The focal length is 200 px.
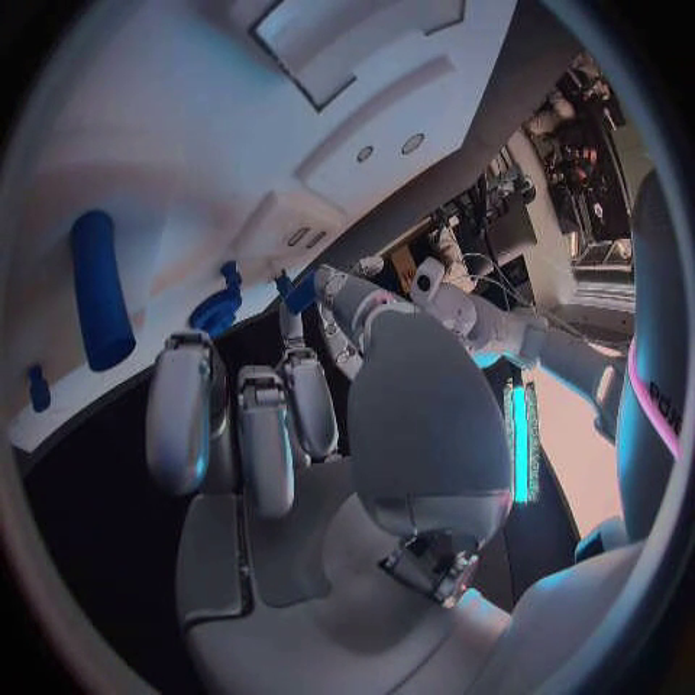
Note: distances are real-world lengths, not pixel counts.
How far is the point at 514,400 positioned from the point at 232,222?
2.791 ft

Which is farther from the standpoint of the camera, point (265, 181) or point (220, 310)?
point (220, 310)

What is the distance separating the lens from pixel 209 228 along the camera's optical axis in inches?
3.70

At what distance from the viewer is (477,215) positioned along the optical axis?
529 mm

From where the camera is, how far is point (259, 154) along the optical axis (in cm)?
7.5

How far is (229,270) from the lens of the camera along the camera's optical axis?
145 mm

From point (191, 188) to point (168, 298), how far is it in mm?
85

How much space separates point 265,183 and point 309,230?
8.5 centimetres

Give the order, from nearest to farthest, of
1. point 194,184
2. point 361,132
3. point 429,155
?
point 194,184
point 361,132
point 429,155

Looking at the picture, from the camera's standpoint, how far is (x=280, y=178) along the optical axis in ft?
0.327

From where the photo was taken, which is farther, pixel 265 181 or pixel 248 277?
pixel 248 277

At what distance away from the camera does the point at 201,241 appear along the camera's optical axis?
0.322 ft

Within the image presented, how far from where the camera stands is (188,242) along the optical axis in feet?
0.290

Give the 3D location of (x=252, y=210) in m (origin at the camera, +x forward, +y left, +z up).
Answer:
(0.110, 0.059, 0.073)

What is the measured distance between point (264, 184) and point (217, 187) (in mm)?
30

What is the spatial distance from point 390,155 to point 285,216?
9.2 cm

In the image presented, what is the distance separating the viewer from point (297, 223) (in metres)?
0.152

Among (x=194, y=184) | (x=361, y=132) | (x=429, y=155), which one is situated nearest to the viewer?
(x=194, y=184)

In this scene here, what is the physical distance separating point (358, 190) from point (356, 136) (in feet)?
0.229

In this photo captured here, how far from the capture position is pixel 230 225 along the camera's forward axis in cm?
10.7

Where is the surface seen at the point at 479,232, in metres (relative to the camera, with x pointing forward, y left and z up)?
(0.539, -0.483, 0.325)

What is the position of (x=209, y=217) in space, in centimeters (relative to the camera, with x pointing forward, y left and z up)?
(8.7, 7.6, 6.0)

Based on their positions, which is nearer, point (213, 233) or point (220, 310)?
point (213, 233)
